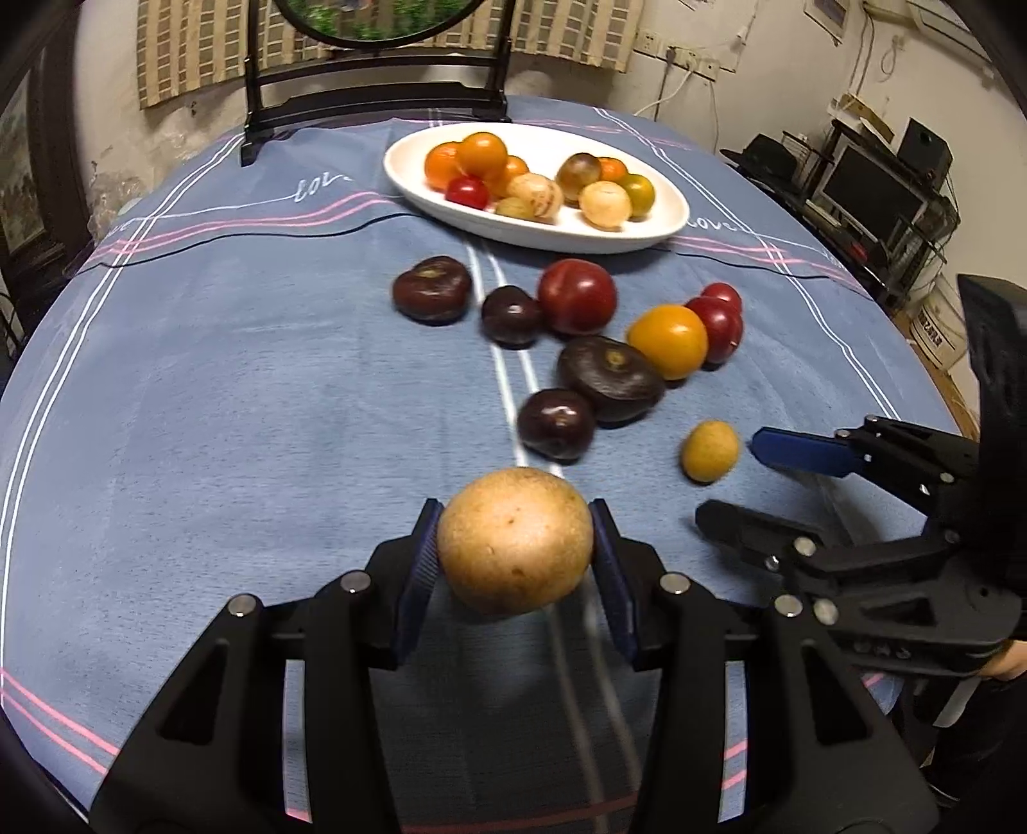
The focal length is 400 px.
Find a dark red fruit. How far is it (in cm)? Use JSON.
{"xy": [576, 294], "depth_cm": 18.0}
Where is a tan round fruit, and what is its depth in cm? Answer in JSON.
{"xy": [515, 534], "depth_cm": 9.4}
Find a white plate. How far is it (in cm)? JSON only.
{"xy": [543, 149], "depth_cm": 35.2}
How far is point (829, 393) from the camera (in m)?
0.21
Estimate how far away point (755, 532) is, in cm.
11.4
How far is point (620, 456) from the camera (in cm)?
16.3
